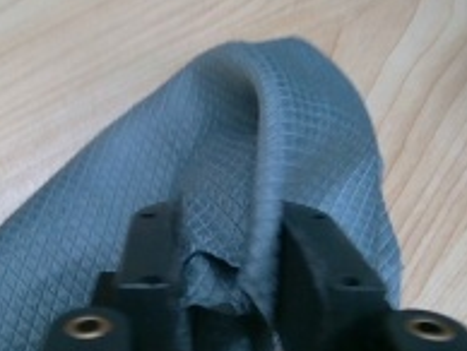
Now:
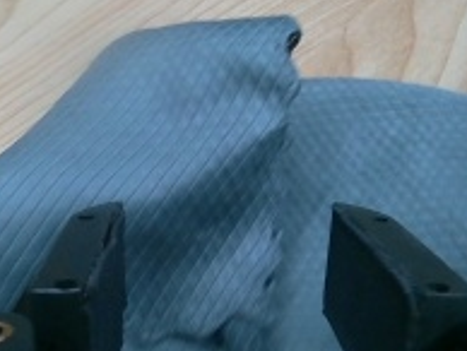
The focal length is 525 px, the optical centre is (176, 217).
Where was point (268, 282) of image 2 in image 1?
moved
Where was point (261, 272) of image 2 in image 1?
moved
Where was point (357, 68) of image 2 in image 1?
hidden
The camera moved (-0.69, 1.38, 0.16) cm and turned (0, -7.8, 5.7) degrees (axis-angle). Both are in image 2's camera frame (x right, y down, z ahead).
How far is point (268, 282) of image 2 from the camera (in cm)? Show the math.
Same point in image 1: it moved, so can't triangulate
Depth ≈ 10.4 cm
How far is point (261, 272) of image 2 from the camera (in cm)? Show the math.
Same point in image 1: it moved, so can't triangulate
Depth ≈ 10.2 cm
